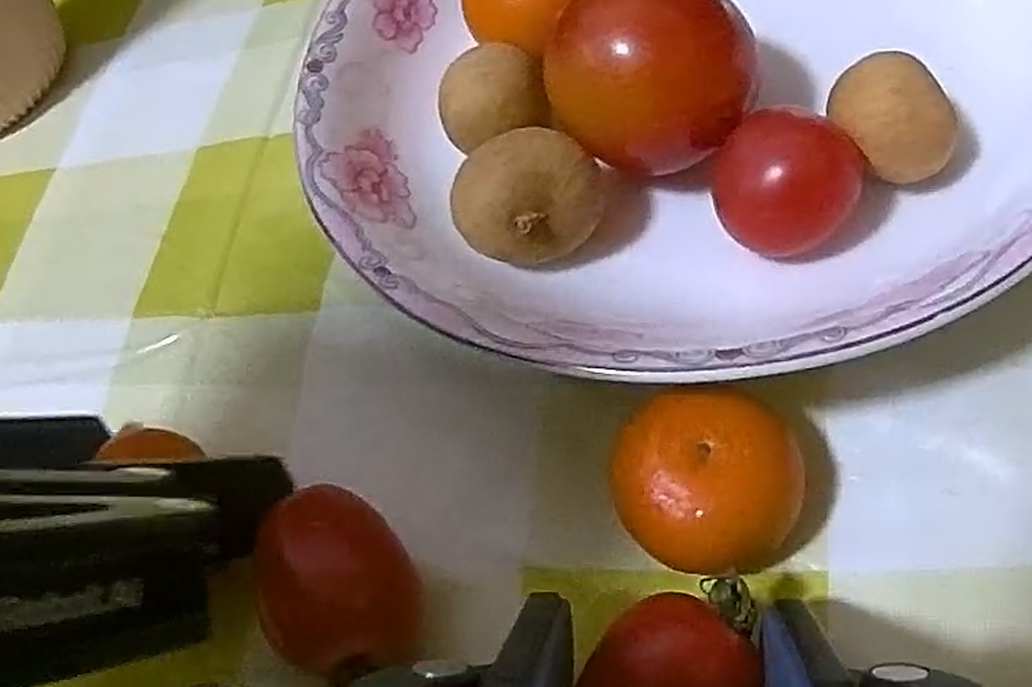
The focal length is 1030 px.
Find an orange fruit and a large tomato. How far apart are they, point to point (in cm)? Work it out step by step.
Orange fruit: at (701, 475), depth ~ 16.7 cm
Large tomato: at (647, 58), depth ~ 18.7 cm
Offset in the image plane ~ 7.7 cm
Depth offset = 18.7 - 16.7 = 2.0 cm
Distance = sqrt(offset in the image plane**2 + depth offset**2) = sqrt(7.7**2 + 2.0**2) = 8.0 cm
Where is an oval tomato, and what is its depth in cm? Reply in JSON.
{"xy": [333, 574], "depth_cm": 16.8}
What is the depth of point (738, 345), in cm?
16.9
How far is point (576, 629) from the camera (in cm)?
18.1
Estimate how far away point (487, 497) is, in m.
0.196
